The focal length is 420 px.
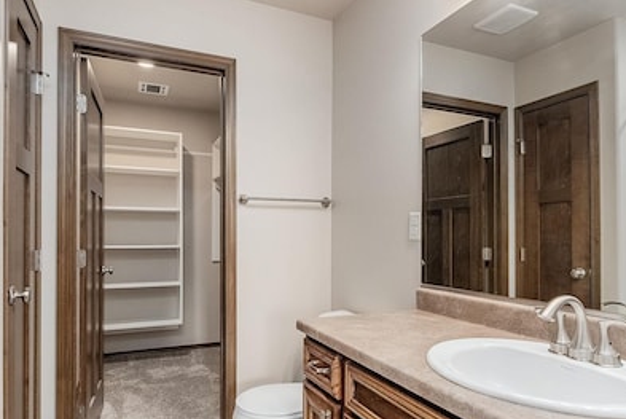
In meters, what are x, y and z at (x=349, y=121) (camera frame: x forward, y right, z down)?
(2.39, 0.20, -0.48)

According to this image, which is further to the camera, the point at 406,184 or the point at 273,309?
the point at 273,309

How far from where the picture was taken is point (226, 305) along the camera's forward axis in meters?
2.20

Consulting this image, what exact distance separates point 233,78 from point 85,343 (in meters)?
1.59

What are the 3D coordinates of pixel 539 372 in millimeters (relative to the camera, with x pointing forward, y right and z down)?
(1075, 592, 428)

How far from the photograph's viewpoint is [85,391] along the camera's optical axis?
2.09 m

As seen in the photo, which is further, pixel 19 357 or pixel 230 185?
pixel 230 185

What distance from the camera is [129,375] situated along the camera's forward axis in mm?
3267

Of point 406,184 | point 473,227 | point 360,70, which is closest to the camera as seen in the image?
point 473,227

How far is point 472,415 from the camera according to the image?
0.76 metres

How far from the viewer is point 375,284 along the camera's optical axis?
2122mm

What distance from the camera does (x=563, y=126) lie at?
1328mm

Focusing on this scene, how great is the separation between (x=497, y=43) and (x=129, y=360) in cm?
369

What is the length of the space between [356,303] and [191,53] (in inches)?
62.7

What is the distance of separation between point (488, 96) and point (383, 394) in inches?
45.7

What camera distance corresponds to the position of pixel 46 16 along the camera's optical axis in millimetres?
1990

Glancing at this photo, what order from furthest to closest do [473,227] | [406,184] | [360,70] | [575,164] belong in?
[360,70] → [406,184] → [473,227] → [575,164]

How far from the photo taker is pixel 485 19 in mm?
1598

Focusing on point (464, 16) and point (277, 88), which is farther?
point (277, 88)

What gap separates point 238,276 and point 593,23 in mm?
1826

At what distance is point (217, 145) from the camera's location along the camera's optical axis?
4.04m

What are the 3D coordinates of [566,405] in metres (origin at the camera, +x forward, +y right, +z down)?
(0.71, 0.44, 0.34)

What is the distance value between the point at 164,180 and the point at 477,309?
3.35 m
